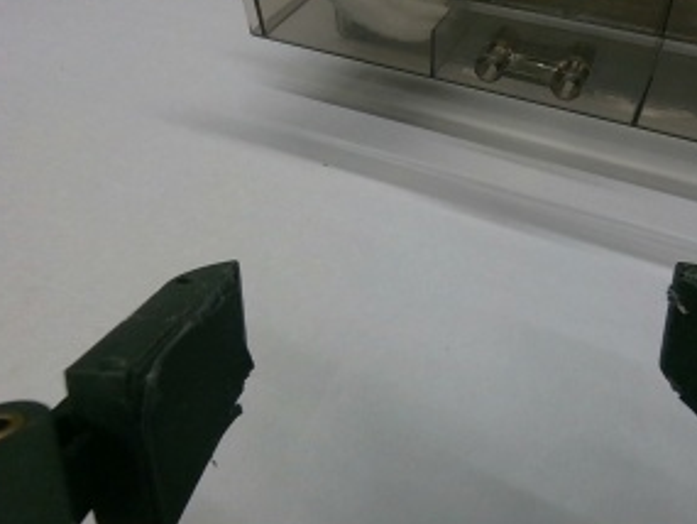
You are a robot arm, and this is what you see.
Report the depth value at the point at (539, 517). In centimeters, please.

about 11.7 cm

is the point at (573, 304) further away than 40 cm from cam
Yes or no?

no

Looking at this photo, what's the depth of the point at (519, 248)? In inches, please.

about 6.8 in

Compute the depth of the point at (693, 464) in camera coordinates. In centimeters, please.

about 12.2 cm

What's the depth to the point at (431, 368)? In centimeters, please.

about 14.5 cm

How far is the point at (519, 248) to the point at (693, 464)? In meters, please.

about 0.080 m

